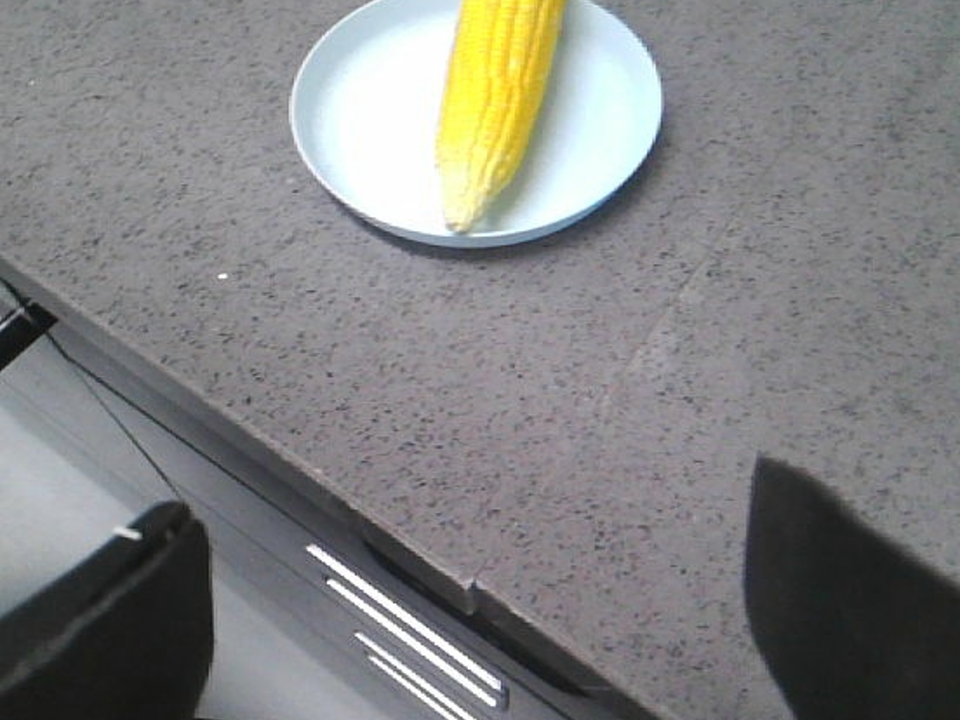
[INFO] the corn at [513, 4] distance along gripper axis (centimetres): 33.8
[INFO] the plate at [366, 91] depth (from camera) (centimetres): 45.5
[INFO] the corn left or right of hand: right
[INFO] lateral move to align with the plate (centimetres; count right as positive): -6.0
[INFO] up-down alignment to the corn, tool frame (centimetres; positive means up): +6.9
